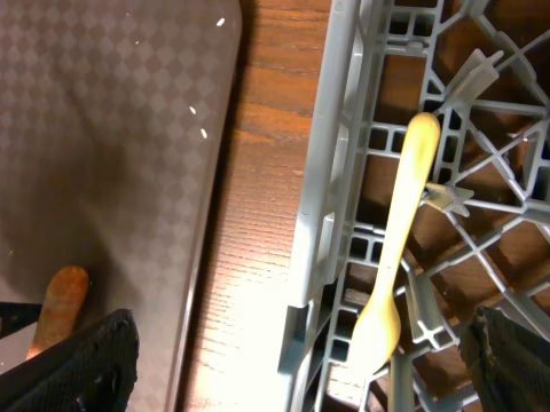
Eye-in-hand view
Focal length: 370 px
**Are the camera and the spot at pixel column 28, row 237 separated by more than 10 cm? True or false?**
True

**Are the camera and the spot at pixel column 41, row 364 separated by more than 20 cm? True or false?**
False

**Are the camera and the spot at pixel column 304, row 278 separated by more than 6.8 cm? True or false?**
True

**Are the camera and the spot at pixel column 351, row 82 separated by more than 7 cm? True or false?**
True

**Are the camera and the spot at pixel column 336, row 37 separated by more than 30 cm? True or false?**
False

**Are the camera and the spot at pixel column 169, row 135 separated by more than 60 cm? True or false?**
False

